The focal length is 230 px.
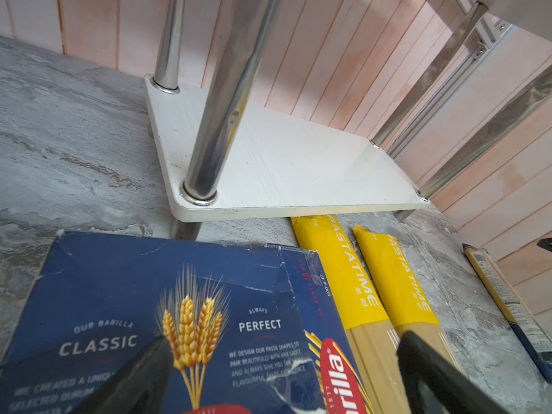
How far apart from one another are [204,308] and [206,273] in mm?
21

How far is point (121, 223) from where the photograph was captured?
21.7cm

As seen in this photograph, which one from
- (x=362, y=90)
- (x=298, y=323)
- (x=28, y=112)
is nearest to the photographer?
(x=298, y=323)

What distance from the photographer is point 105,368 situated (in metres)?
0.100

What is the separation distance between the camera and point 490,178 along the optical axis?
61.1 cm

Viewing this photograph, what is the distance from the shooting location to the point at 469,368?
294 millimetres

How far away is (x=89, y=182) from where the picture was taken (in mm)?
229

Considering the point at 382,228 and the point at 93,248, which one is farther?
the point at 382,228

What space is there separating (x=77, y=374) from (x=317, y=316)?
15.1cm

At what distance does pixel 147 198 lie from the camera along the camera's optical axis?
24.6 cm

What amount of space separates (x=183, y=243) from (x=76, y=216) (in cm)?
12.3

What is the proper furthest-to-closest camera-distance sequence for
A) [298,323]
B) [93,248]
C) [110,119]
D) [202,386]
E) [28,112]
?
[110,119]
[28,112]
[298,323]
[93,248]
[202,386]

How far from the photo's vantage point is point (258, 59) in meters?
0.124

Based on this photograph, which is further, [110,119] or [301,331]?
[110,119]

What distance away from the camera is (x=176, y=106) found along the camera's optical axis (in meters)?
0.255

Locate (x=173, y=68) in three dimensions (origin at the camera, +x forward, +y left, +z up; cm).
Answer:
(25.2, 10.8, 13.7)

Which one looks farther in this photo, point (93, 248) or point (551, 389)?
point (551, 389)

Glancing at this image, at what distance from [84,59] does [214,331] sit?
44.0 centimetres

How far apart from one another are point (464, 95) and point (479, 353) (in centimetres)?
65.0

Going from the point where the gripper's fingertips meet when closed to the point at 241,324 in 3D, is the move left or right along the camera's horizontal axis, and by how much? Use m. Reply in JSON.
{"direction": "left", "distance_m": 0.024}

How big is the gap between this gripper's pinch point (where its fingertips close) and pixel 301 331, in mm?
59

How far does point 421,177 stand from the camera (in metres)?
0.745

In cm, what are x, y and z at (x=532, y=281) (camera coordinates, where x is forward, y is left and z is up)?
(55.6, -65.4, -17.8)

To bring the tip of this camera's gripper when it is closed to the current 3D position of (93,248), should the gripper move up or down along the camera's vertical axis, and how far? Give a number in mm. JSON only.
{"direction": "up", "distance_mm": 31}

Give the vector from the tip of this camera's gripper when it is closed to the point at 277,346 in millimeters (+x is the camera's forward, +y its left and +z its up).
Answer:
(41, 3, -25)

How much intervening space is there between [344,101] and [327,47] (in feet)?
0.476

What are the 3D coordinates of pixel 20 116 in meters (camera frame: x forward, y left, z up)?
(0.244, 0.255, 0.085)
